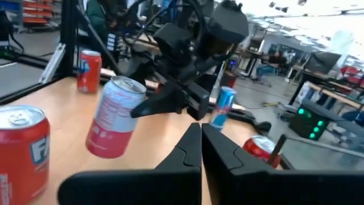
the held can at x=114, y=116 horizontal side vs hand: Left.
the held can at x=114, y=116 distance along gripper axis: 13.8 cm.
